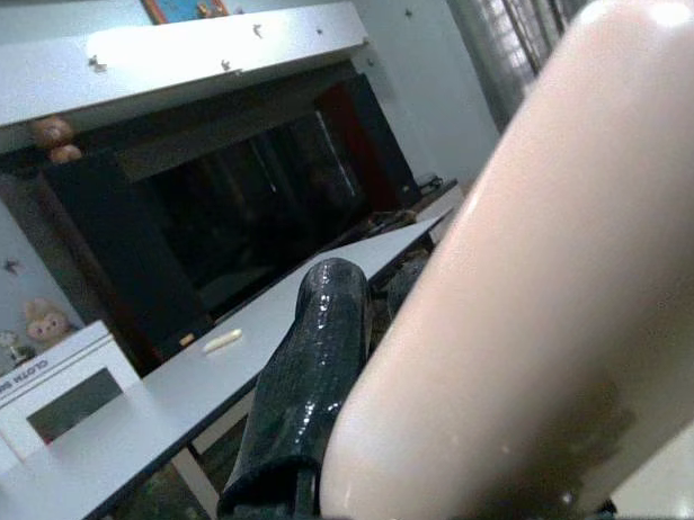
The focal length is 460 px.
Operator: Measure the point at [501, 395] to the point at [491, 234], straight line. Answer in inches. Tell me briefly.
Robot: ~0.9 inches
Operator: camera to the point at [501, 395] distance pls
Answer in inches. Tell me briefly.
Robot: Depth: 2.4 inches.
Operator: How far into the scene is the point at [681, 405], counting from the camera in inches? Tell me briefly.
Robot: Estimated at 2.4 inches.
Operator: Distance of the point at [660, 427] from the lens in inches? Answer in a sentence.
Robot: I'd say 2.5 inches.
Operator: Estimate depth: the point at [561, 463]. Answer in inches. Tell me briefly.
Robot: Maybe 2.5 inches.
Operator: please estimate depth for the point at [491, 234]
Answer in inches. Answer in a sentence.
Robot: It's about 2.5 inches away.
